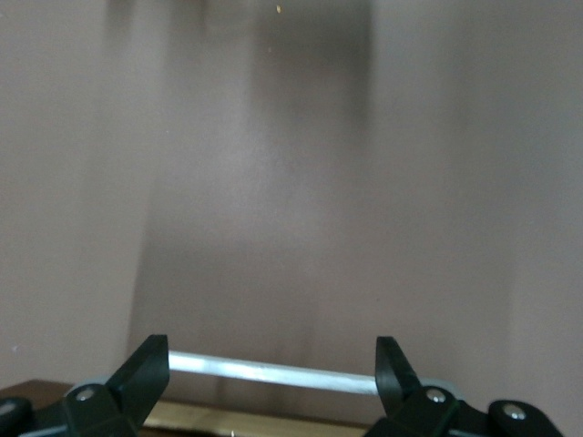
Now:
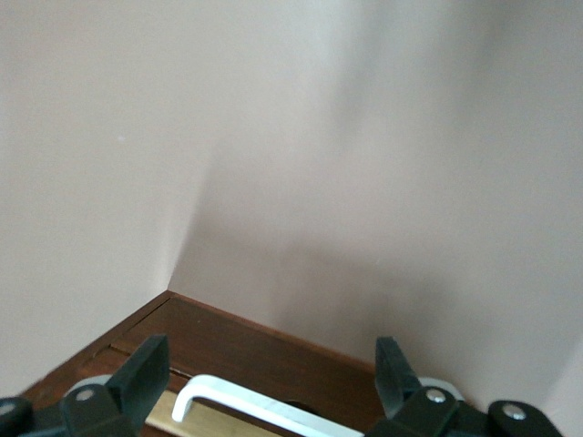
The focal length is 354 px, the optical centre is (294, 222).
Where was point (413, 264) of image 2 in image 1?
[346, 415]
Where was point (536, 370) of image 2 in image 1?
out of view
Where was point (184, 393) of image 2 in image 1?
out of view
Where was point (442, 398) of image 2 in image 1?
on the gripper
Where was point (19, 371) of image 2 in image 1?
out of view
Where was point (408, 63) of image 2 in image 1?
[288, 223]
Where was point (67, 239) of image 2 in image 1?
out of view
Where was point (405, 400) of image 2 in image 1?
on the gripper
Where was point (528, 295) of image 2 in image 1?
hidden
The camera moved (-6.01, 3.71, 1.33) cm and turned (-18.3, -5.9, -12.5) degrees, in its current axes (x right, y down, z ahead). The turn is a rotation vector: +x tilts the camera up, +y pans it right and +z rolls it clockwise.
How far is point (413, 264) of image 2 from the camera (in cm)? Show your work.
Match in image 1: (346, 415)
Lens distortion: small
Without the rotation = (346, 415) rotated by (18.3, 5.9, 12.5) degrees = (348, 298)
Parallax in x = 348 - 413 = -65 px
Pixels from centre = 348 - 294 = 54 px
Depth = (focal length * move right - pixels from centre * move ahead) / parallax = (354 * (-6.01) - 54 * 1.33) / (-65) = (-2127.54 - 71.82) / (-65) = -2199.36 / (-65) = 33.8 cm
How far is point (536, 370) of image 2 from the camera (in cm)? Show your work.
Match in image 1: out of view, so can't triangulate
Depth ~ 34.0 cm
